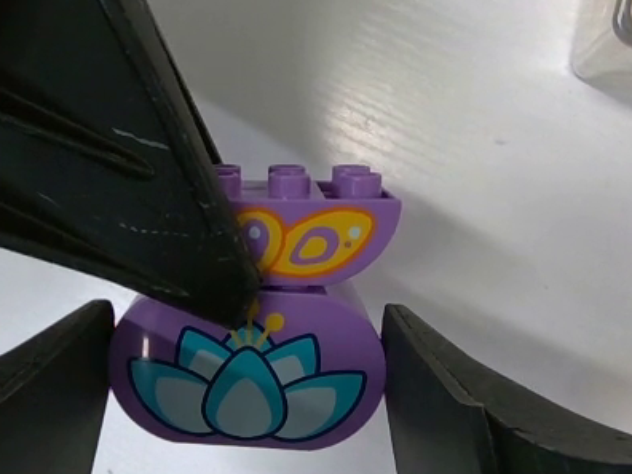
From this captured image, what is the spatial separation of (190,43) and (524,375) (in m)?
0.16

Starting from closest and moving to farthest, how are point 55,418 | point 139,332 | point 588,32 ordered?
point 55,418 → point 139,332 → point 588,32

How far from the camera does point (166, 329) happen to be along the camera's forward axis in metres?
0.13

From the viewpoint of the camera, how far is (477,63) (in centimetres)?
20.7

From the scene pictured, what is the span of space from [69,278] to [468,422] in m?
0.20

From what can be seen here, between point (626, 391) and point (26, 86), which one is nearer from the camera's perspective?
point (26, 86)

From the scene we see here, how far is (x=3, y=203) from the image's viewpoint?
118 mm

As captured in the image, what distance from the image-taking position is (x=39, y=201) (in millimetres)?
118

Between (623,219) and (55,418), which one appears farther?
(623,219)

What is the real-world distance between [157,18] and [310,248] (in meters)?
0.14

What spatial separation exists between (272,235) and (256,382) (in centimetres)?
3.3

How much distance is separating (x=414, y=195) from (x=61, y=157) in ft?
0.42

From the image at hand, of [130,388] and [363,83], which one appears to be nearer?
[130,388]

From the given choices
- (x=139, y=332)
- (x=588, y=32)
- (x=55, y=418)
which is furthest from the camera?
(x=588, y=32)

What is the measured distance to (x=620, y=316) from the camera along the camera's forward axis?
20.5 centimetres

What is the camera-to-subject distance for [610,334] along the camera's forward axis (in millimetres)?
206

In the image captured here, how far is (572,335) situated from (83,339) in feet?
0.51

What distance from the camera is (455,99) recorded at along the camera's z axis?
0.685 feet

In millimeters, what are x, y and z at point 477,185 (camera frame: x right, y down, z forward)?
(53, -17, 210)

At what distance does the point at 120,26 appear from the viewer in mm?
105

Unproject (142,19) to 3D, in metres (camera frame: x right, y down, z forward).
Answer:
(-0.031, -0.039, 0.109)

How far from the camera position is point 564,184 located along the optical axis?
20.5 cm

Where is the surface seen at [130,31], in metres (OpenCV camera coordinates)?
(-0.032, -0.036, 0.106)
